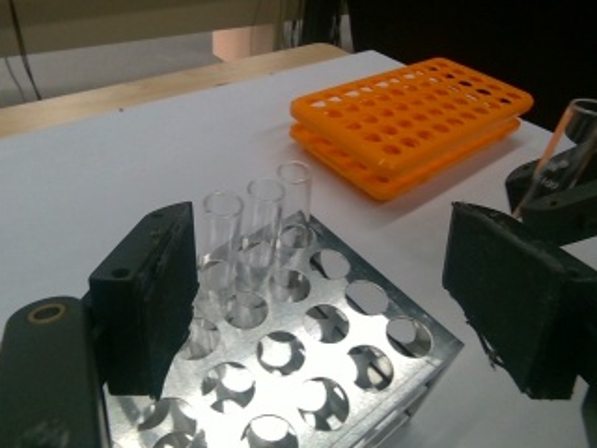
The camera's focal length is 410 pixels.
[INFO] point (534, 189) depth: 172mm.
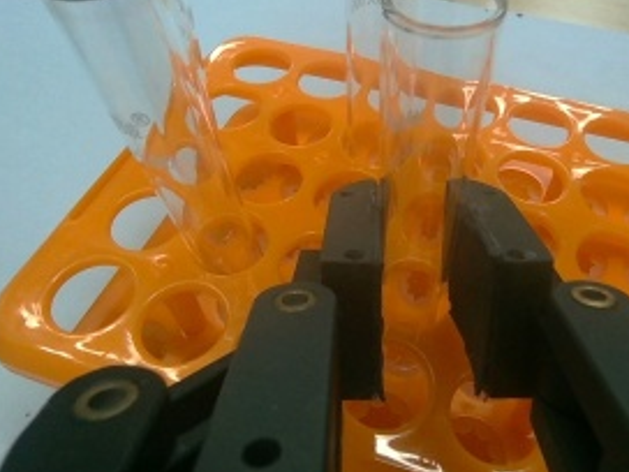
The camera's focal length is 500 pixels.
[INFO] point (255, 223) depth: 127mm.
